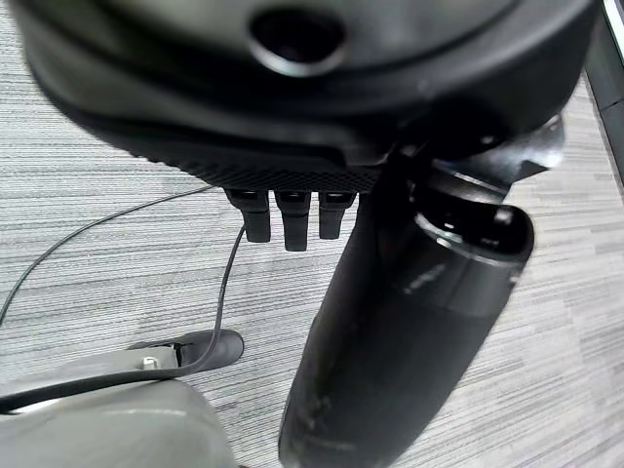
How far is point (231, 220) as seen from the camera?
1.971ft

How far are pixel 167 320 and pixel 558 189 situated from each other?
125.8cm

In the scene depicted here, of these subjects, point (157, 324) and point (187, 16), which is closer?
point (187, 16)

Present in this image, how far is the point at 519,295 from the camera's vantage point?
2.839 feet

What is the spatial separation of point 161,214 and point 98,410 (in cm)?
46.3

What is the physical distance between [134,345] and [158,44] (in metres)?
0.608

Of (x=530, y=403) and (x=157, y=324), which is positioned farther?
(x=530, y=403)

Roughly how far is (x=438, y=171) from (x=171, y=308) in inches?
23.34

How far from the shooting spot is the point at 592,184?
1119mm

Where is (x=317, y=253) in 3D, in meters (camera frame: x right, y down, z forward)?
(-0.019, 0.021, 0.647)

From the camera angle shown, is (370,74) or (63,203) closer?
(370,74)

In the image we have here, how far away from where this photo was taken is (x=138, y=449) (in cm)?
16.9

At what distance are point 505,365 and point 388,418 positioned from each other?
902 mm

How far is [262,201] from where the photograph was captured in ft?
0.425

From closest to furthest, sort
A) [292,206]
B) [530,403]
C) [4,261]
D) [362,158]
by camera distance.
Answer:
1. [362,158]
2. [292,206]
3. [4,261]
4. [530,403]

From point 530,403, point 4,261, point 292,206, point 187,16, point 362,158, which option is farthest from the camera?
point 530,403

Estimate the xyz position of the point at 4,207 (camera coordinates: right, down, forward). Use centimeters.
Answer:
(-55.7, -6.4, 50.3)

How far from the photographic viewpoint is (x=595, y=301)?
1014 millimetres

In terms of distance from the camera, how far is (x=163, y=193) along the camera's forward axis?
577 millimetres

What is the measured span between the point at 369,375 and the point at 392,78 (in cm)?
6.6

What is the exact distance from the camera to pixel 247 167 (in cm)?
7.6

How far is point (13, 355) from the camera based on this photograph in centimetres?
47.7

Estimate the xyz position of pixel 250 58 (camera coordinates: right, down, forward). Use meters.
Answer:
(-0.012, -0.028, 0.045)
